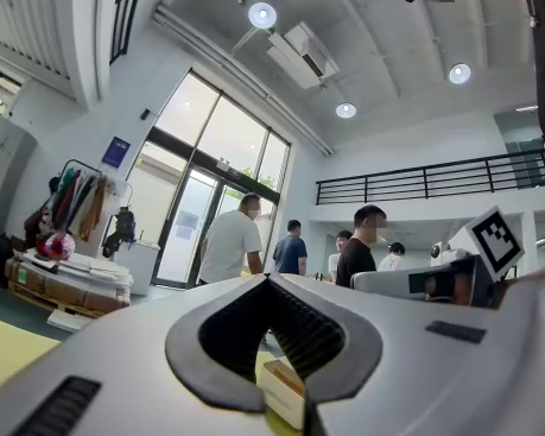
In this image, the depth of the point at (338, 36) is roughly 275.3 cm.
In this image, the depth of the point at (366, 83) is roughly 378.2 cm.
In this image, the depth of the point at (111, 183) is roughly 187.0 cm.
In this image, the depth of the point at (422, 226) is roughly 374.7 cm.
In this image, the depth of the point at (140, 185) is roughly 260.8 cm.
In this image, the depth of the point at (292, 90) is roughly 443.2 cm.
